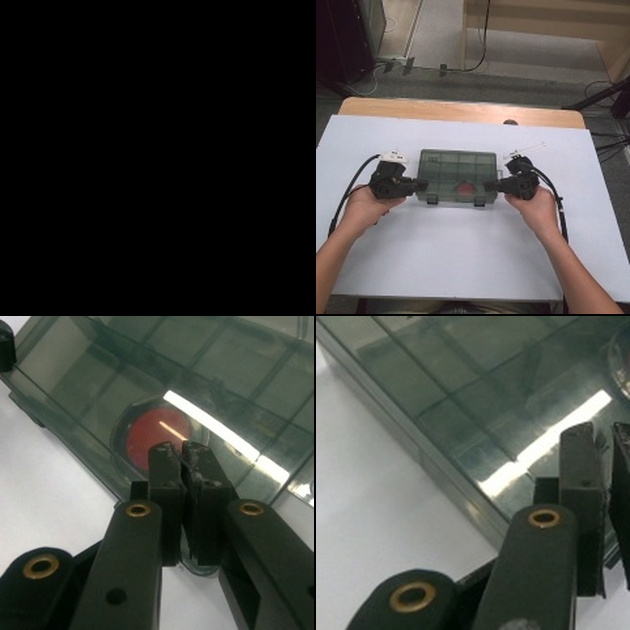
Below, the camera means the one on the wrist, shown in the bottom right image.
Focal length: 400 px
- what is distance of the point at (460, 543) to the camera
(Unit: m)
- Approximately 0.147m.
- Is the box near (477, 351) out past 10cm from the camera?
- Yes.
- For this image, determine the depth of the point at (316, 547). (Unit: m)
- Approximately 0.146m.
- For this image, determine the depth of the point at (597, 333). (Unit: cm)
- Approximately 16.6cm.
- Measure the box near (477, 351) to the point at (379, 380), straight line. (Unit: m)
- Approximately 0.069m.
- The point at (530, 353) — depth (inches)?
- Approximately 5.5in.
